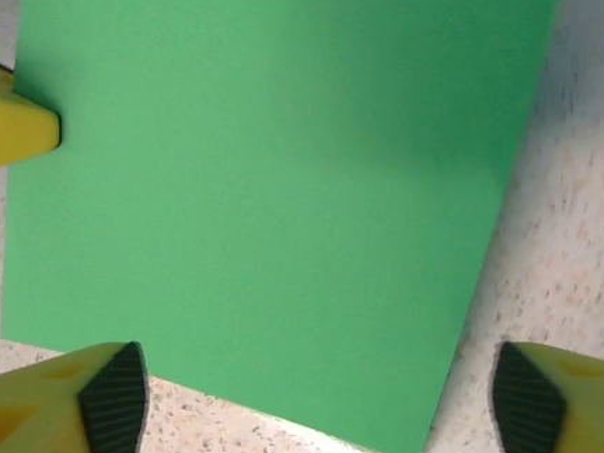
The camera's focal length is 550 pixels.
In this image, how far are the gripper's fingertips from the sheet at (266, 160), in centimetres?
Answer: Estimated at 12.5 cm.
